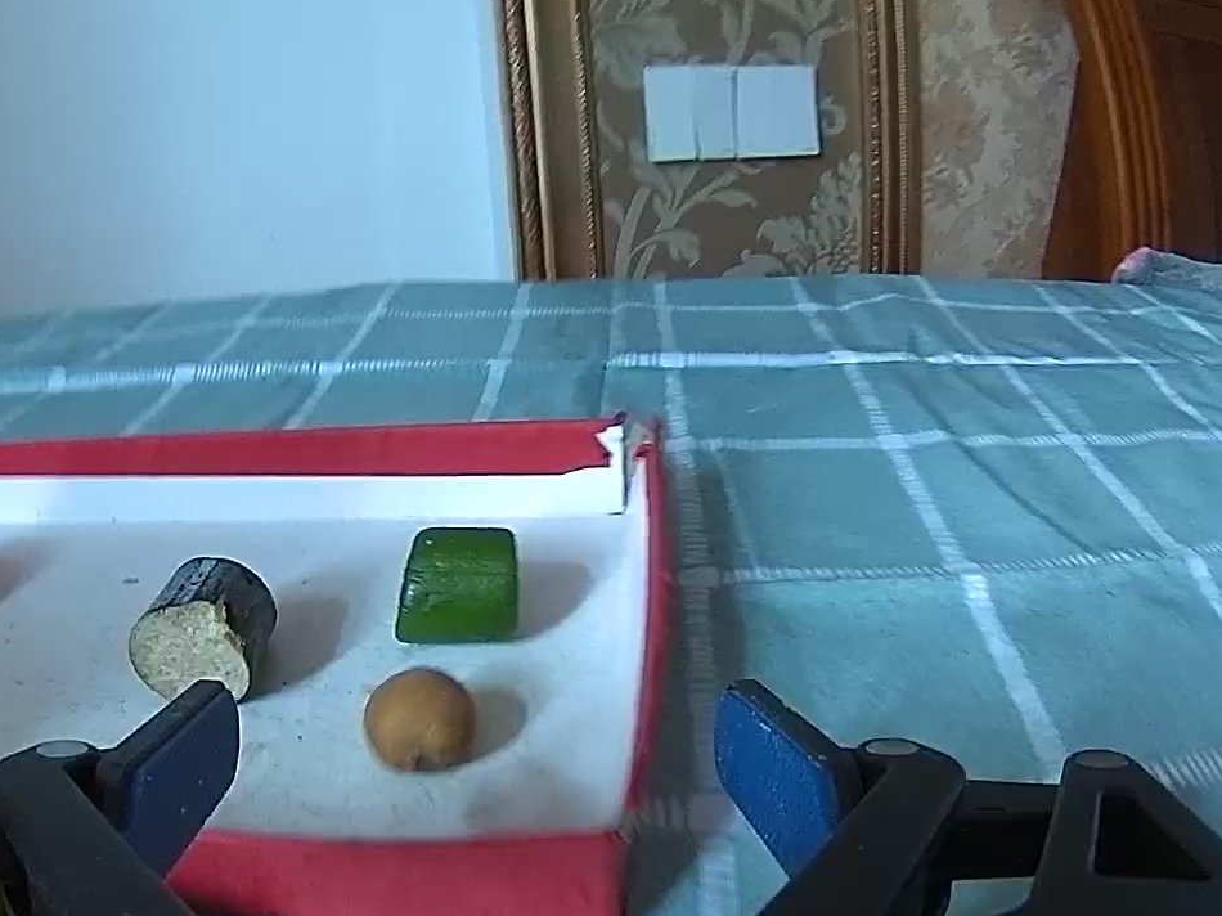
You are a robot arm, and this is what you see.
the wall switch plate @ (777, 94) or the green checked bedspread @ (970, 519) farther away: wall switch plate
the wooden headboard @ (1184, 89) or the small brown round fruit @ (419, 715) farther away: wooden headboard
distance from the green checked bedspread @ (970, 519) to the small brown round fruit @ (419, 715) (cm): 22
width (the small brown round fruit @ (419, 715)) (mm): 26
